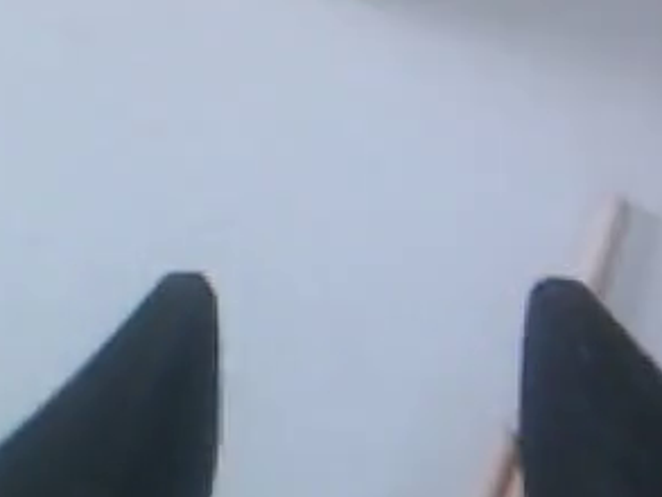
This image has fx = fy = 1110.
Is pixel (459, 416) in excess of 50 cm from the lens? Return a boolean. false
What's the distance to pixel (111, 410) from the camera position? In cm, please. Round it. Pixel (111, 410) sits about 10 cm away.
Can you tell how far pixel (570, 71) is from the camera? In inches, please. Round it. 11 in.
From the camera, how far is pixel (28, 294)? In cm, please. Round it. Around 28 cm.
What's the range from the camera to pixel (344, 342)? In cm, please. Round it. It's about 28 cm away.
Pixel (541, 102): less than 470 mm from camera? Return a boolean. true
